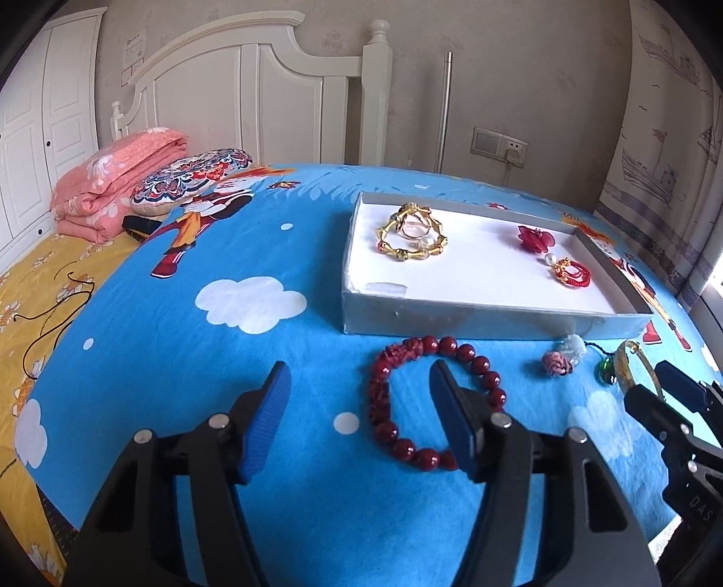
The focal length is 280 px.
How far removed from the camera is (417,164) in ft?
2.55

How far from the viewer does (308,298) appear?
0.636 ft

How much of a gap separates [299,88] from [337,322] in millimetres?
841

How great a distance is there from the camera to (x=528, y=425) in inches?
4.78

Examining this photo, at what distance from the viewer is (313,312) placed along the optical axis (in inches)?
7.22

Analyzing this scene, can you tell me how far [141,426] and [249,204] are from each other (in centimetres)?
28.8

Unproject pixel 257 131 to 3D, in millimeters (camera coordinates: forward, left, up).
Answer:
(786, 352, 571)

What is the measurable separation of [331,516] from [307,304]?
0.13 metres

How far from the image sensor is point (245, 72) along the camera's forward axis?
0.65 m

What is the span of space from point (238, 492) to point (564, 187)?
997mm

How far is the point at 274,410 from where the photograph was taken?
0.315 feet

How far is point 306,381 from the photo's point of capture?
0.467 feet

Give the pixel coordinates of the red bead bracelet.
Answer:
[433,402]

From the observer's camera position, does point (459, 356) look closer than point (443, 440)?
No

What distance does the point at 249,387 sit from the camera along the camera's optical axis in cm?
13.6

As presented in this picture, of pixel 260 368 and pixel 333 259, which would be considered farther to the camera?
pixel 333 259

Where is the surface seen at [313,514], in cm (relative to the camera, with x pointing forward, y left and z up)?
(9.0, 2.0, -9.1)

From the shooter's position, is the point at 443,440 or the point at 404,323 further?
the point at 404,323
